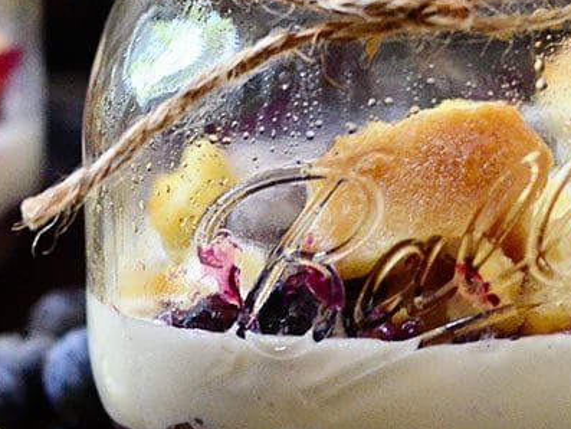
From the lens, the white cream layer @ (456, 390) is about 34.4 cm away.
